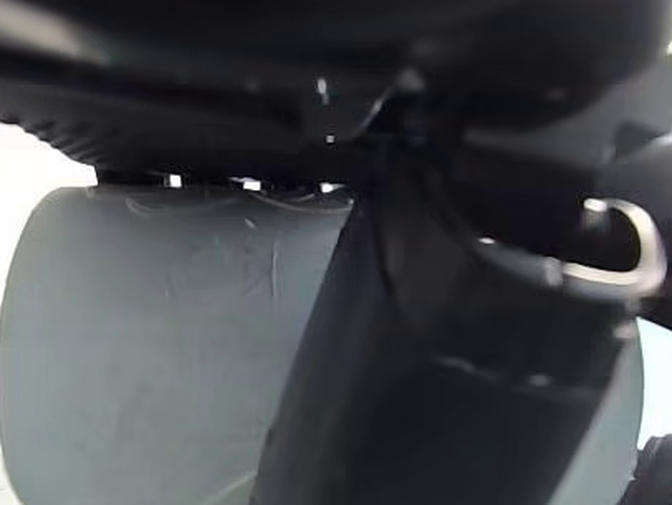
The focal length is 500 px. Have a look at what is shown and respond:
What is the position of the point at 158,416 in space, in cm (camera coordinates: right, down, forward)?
(-2.7, 2.4, 7.1)

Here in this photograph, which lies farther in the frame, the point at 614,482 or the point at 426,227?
the point at 614,482

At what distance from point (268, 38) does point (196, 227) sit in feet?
0.112

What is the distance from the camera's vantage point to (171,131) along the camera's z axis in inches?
2.51

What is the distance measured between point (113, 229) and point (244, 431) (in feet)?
0.118

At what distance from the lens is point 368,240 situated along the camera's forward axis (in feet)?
0.194

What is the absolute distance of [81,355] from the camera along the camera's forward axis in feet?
0.230

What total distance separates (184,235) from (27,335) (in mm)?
27

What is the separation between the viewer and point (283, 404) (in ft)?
0.220

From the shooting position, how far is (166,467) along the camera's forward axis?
71 millimetres

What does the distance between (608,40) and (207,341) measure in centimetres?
5.9

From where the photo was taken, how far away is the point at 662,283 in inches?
4.34

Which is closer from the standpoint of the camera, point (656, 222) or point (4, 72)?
point (4, 72)

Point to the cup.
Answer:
(158, 353)

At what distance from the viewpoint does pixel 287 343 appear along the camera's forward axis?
2.77 inches

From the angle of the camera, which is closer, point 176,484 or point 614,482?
point 176,484

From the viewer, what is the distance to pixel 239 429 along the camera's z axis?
71 millimetres

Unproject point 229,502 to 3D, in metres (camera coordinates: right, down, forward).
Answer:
(-0.016, 0.037, 0.072)
